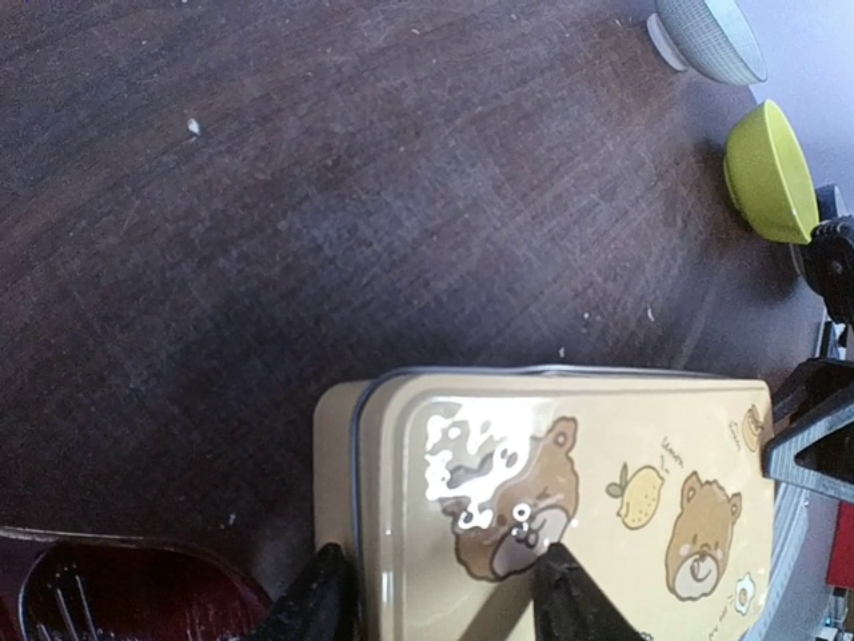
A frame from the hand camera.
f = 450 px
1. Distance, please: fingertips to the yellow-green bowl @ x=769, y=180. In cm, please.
About 29.7 centimeters straight-line.
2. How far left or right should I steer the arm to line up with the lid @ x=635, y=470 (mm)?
Estimate: 53 millimeters to the right.
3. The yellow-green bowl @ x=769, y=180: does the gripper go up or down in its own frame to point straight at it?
The gripper should go up.
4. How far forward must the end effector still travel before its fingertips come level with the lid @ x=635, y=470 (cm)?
2.3 centimeters.
